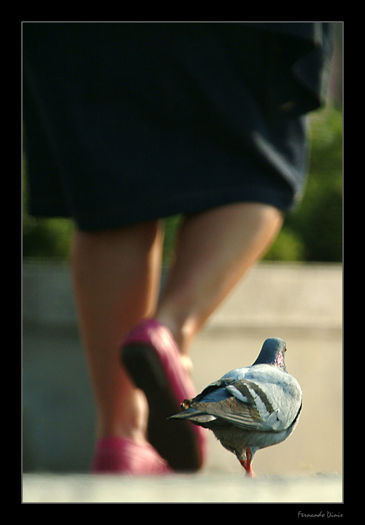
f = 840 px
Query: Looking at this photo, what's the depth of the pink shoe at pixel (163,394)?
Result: 128 cm
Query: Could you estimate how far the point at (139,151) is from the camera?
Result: 136 cm
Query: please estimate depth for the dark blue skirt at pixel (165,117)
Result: 133 cm
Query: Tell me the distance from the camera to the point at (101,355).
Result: 137 cm
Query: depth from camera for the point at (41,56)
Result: 136 cm
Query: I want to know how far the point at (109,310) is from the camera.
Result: 140 cm
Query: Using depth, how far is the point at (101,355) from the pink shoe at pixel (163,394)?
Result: 15 cm
